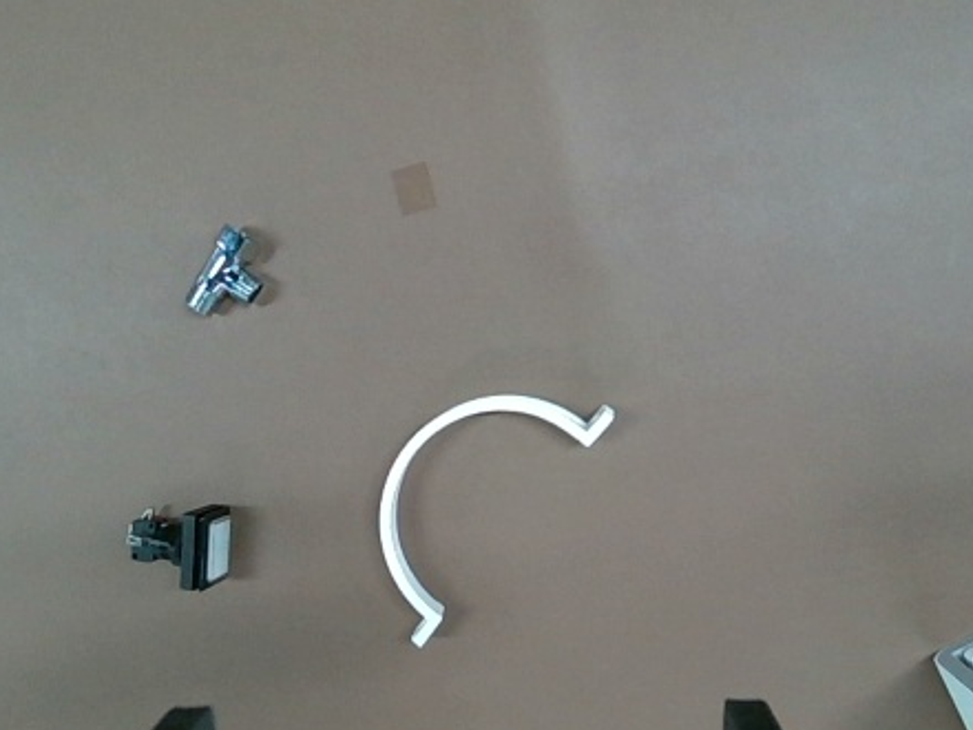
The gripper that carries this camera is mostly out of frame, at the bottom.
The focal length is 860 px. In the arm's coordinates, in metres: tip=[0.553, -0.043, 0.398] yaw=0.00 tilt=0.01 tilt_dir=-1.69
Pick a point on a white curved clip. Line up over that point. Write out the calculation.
White curved clip: at (500, 403)
Going straight down, the gripper lands at: (514, 429)
Gap right in the picture ≈ -0.008 m
Gap up in the picture ≈ 0.018 m
Picture right, in the arm's axes = (cos(yaw), sin(yaw)) = (cos(0.00), sin(0.00)) = (1.000, 0.000)
Picture up, in the arm's axes = (-sin(yaw), cos(yaw)) = (0.000, 1.000)
Move = gap right × picture right + gap up × picture up = -0.008 × (1.000, 0.000) + 0.018 × (0.000, 1.000) = (-0.008, 0.018) m
Goal = tip + move = (0.553, -0.043) + (-0.008, 0.018) = (0.545, -0.025) m
Length of the move = √((-0.008)² + 0.018²) = 0.01970 m
Lined up before moving (within 0.02 m)? 0.01970 < 0.02, so yes
